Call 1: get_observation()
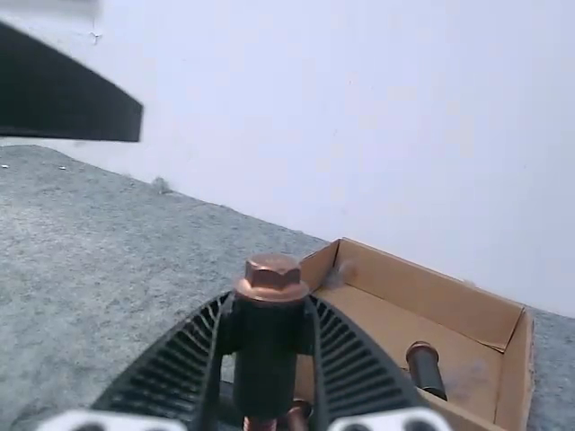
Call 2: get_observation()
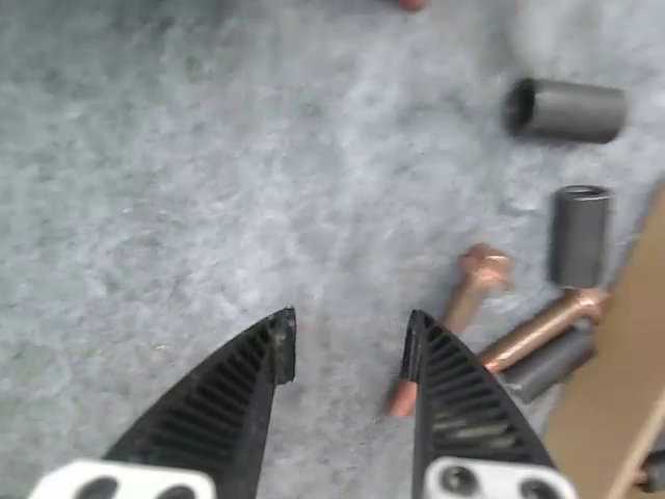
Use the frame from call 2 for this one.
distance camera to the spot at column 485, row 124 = 16.4 cm
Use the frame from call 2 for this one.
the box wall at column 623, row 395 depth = 17.6 cm
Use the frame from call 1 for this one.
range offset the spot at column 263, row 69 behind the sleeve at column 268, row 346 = 36.0 cm
